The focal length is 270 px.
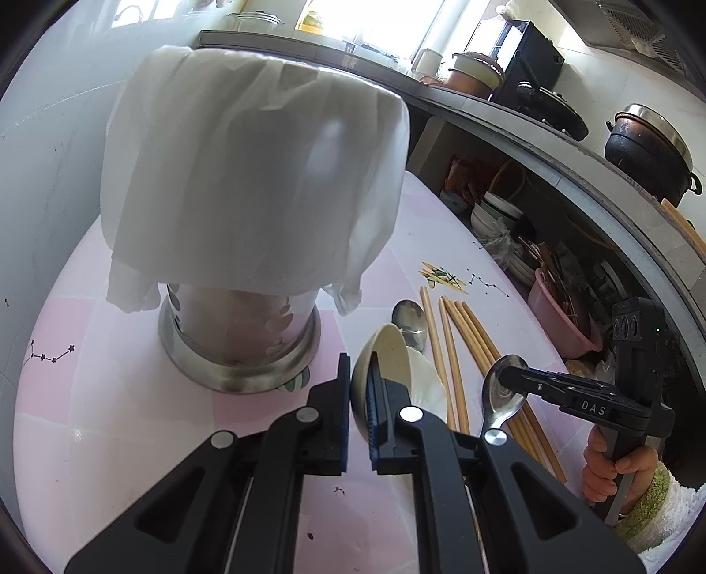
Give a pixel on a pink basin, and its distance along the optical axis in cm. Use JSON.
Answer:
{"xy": [569, 318], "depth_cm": 48.4}

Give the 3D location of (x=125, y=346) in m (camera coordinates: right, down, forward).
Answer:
(-0.150, 0.032, 0.130)

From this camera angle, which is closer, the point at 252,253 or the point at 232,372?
the point at 252,253

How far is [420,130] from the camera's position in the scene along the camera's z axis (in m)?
1.109

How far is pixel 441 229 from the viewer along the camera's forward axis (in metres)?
0.437

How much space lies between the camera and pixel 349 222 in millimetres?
85

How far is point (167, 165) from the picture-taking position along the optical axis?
52 mm

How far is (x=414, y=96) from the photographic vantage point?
90.4 cm

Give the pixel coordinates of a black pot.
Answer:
(649, 150)

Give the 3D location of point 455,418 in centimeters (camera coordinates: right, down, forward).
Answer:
(8.0, 9.4, 18.7)

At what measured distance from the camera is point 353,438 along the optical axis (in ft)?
0.505

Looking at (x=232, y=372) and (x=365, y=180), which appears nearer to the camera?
(x=365, y=180)

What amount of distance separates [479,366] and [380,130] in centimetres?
23.3

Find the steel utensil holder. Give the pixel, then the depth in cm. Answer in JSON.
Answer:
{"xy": [238, 344], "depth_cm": 13.1}

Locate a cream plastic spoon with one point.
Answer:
[391,353]

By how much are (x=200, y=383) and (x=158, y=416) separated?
0.035 meters

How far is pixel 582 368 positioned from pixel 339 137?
0.697 metres

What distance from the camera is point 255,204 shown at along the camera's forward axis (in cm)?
6.5

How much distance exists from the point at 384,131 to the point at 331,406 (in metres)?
0.091

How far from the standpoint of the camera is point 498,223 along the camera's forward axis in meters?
0.718

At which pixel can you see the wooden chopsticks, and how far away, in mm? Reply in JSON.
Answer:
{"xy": [450, 340], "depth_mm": 246}

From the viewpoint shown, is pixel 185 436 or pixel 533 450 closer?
pixel 185 436
